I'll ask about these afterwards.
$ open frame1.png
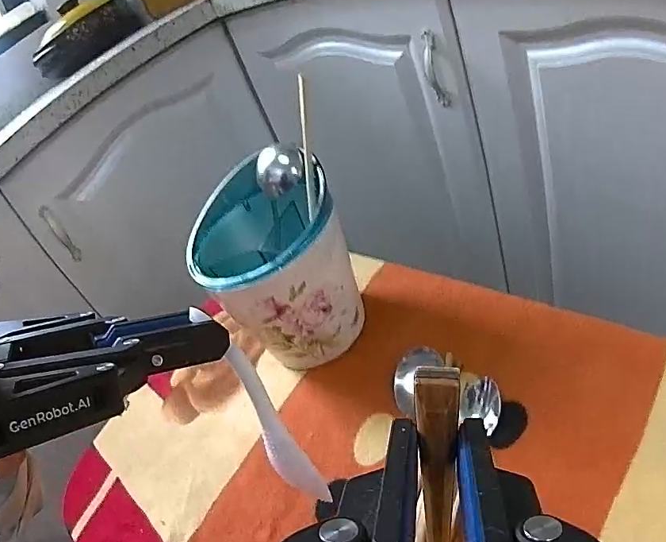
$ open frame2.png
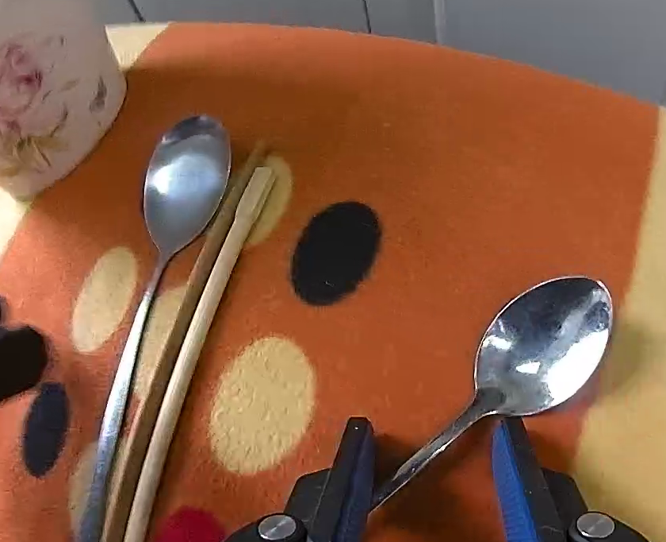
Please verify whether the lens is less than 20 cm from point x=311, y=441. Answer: Yes.
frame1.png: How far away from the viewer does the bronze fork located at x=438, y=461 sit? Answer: 11.2 cm.
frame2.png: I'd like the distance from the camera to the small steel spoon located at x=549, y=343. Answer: 11.6 cm.
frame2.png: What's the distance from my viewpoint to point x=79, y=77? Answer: 19.3 cm.
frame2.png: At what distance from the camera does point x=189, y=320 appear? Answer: 15.7 cm.
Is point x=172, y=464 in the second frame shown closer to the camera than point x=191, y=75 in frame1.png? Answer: Yes.
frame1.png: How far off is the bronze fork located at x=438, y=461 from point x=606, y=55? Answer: 48.3 cm.
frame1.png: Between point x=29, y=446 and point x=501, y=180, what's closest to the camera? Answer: Point x=29, y=446.
